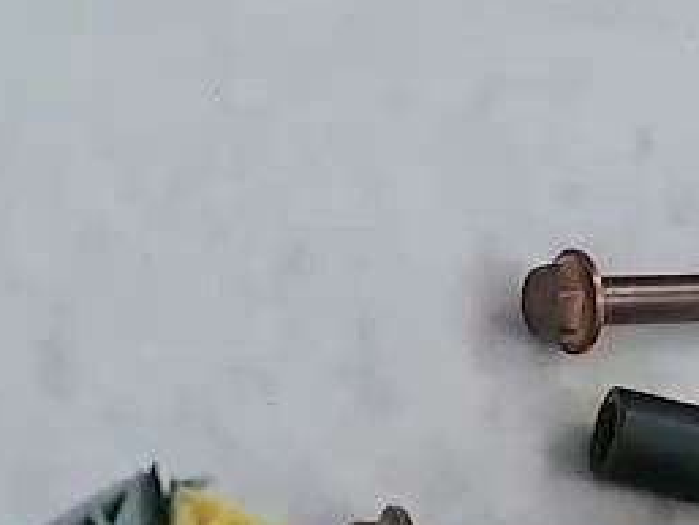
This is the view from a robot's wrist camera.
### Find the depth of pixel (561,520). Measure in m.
0.242 m

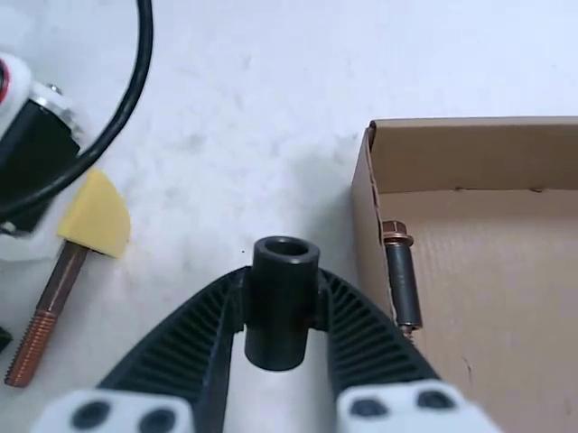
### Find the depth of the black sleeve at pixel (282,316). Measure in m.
0.120 m

